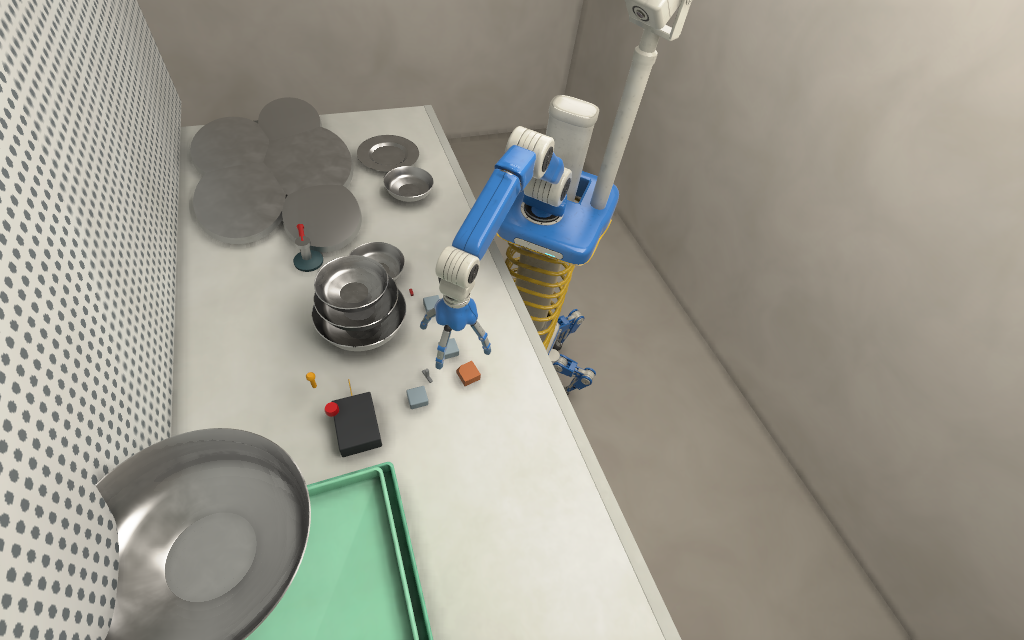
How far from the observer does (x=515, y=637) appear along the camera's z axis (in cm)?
105.0

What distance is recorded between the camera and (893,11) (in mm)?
1524

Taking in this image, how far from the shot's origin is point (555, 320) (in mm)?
2115

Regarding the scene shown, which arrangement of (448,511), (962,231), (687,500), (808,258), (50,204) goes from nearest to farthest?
(50,204) < (448,511) < (962,231) < (808,258) < (687,500)

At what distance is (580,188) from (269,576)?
4.606 ft

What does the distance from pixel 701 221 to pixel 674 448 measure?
44.70 inches

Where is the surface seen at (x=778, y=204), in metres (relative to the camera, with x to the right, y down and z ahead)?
(1.106, -0.480, 2.064)

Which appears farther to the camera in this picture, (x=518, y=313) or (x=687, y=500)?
(x=687, y=500)

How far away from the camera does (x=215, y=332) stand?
1.412 metres

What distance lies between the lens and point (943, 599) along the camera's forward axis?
1764 mm

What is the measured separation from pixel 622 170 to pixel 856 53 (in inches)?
59.54

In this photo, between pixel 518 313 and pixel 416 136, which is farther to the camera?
pixel 416 136

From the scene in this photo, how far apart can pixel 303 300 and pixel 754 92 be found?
1.939 m

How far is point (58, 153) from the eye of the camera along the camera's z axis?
3.259ft

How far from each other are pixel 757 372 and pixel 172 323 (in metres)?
2.355

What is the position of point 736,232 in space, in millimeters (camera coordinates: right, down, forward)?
(1045, -407, 2315)

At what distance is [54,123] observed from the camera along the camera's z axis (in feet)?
3.293

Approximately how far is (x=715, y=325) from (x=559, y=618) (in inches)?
74.37

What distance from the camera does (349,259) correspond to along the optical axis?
1.379 metres

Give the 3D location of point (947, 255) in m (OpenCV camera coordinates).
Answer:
(1.337, -0.198, 1.526)

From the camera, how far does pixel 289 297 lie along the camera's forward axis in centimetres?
151.4

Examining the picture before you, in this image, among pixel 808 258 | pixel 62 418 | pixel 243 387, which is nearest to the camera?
pixel 62 418
